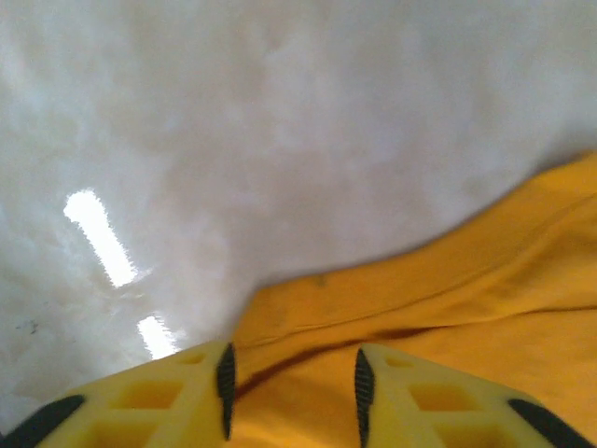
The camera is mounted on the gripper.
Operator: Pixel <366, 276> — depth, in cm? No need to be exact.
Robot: 15 centimeters
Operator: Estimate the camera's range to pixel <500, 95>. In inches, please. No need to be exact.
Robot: 6 inches
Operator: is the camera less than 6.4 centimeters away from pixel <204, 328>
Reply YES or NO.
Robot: NO
